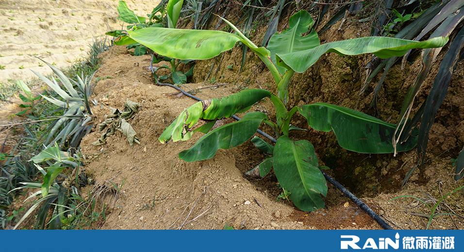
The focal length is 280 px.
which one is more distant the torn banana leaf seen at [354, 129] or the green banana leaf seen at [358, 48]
The torn banana leaf.
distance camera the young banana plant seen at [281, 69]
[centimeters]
122.4 centimeters.
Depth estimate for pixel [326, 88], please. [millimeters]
1503 millimeters.
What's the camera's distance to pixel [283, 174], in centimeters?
114.8 centimeters.
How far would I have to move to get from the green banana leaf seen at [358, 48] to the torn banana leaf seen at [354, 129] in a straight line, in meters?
0.399 meters.
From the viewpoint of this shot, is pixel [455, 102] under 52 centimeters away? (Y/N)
N.
